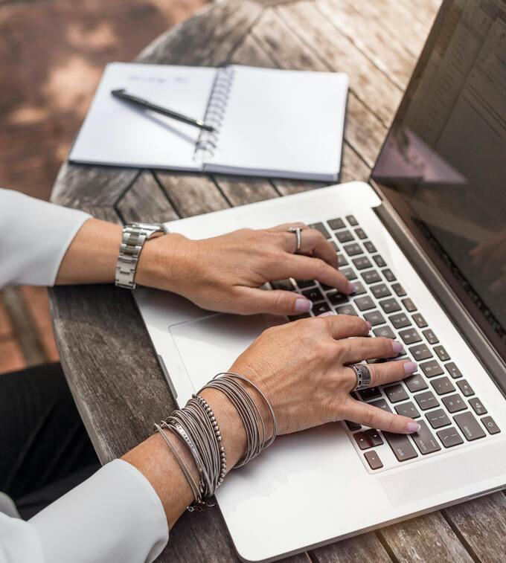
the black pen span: 12.5 centimeters.
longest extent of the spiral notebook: 29.3 centimeters.
